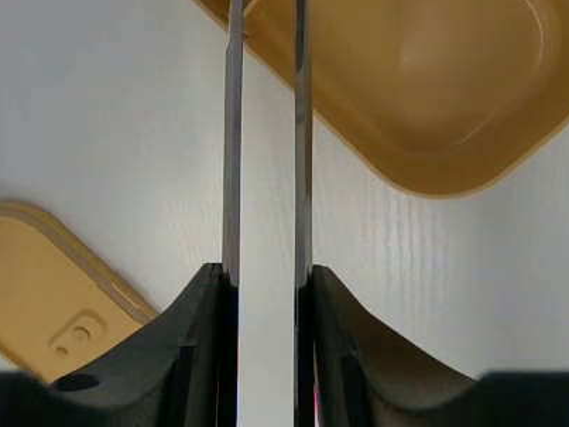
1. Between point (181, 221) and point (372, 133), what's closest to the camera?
Closer: point (372, 133)
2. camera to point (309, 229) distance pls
It's roughly 28.8 centimetres from the lens.
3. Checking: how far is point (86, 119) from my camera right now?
I'd say 29.0 centimetres.
